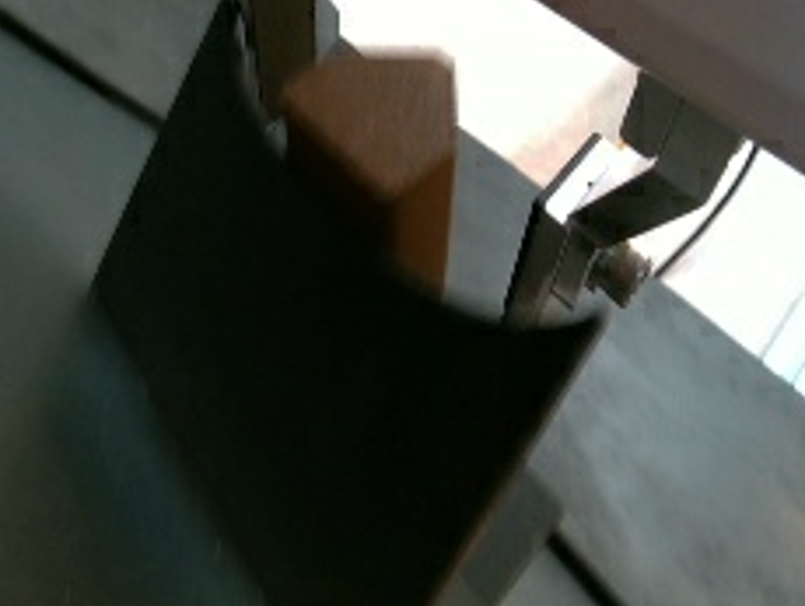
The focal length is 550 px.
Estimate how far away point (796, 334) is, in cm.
41.9
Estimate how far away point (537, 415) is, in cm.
9.4
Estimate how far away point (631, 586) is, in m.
0.281
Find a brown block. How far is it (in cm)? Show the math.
Pixel: (379, 134)
Edges: (302, 173), (453, 173)
Span in pixels = 453 - 302 = 151 px
Real span ≈ 3.4 cm
Depth = focal length · real span / span in pixels = 550 · 3.4 / 151 = 12.4 cm
